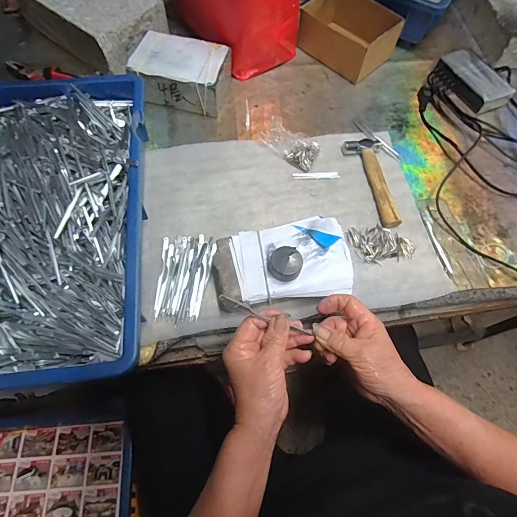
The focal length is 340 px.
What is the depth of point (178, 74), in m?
0.547
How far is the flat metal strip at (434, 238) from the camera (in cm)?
50.2
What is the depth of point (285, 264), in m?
0.409
